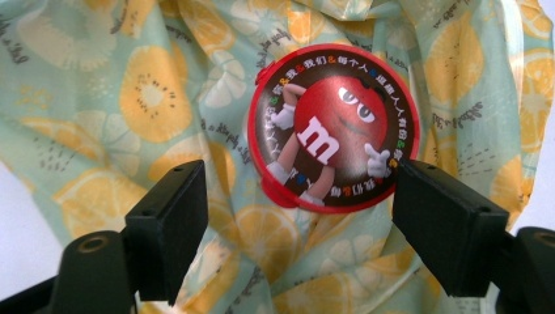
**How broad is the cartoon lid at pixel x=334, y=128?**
2.5 in.

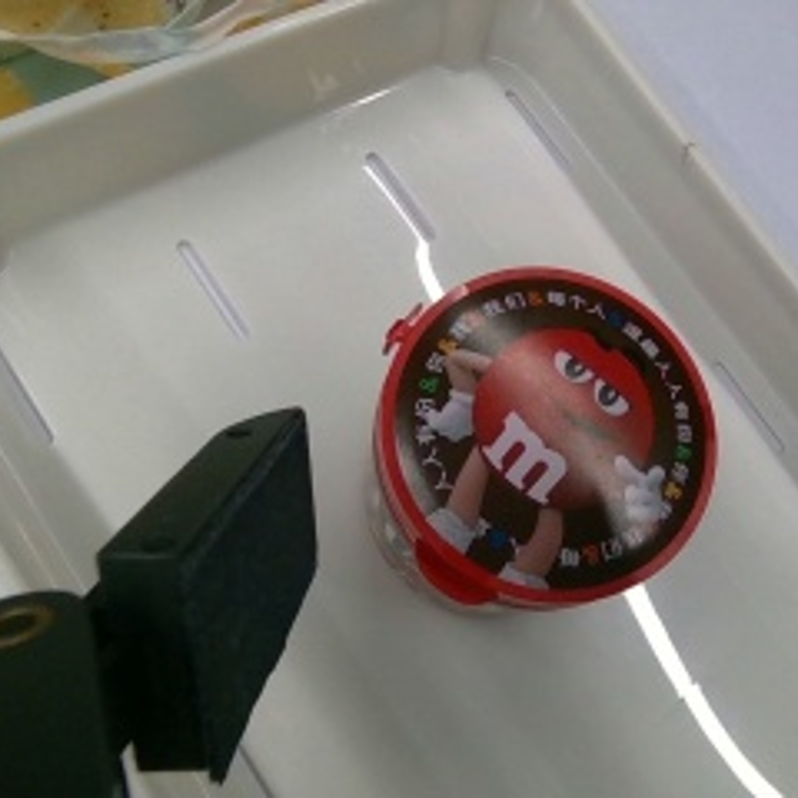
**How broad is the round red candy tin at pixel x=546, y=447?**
2.5 in.

